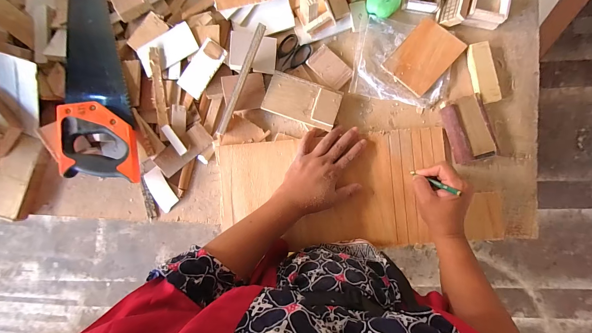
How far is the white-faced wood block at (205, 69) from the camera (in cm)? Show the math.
Endpoints: (218, 44), (186, 92)
Physical span ≈ 9.9 cm
Span in the image = √((218 − 186)² + (92 − 44)²) = 58 px
Focal length ≈ 250 px
Depth = focal length × physical span / span in the image = 250 × 9.9 / 58 = 42.7 cm
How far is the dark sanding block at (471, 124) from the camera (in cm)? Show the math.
Endpoints: (458, 98), (478, 159)
Physical span ≈ 10.6 cm
Span in the image = √((478 − 458)² + (159 − 98)²) = 64 px
Depth = focal length × physical span / span in the image = 250 × 10.6 / 64 = 41.4 cm
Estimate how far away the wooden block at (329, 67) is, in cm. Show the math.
Endpoints: (312, 54), (344, 84)
Physical span ≈ 7.8 cm
Span in the image = √((344 − 312)² + (84 − 54)²) = 44 px
Depth = focal length × physical span / span in the image = 250 × 7.8 / 44 = 44.3 cm
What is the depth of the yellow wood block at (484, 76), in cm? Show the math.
Endpoints: (475, 43), (490, 103)
Physical span ≈ 10.5 cm
Span in the image = √((490 − 475)² + (103 − 43)²) = 62 px
Depth = focal length × physical span / span in the image = 250 × 10.5 / 62 = 42.3 cm
